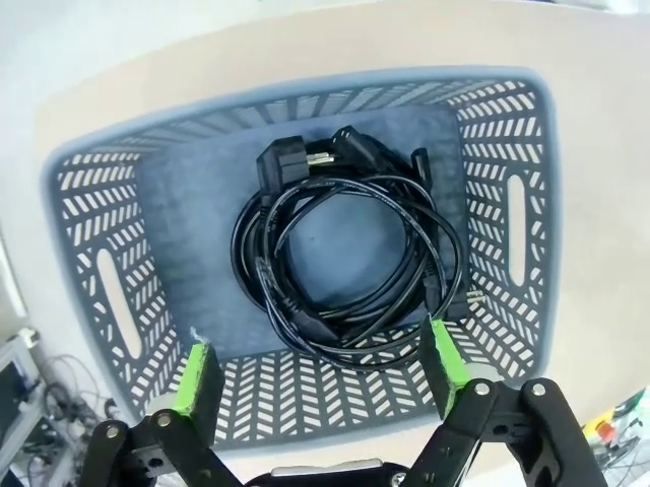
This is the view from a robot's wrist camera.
the surface at <643, 258> z-depth ... 37.0cm
the surface at <572, 240> z-depth ... 34.8cm
the surface at <68, 428> z-depth ... 124.8cm
the surface at <474, 172> z-depth ... 29.1cm
the surface at <77, 289> z-depth ... 19.0cm
the surface at <201, 414> z-depth ... 10.0cm
the surface at <532, 167> camera depth ... 21.1cm
line length the surface at <201, 414> to the surface at <572, 240> ... 40.2cm
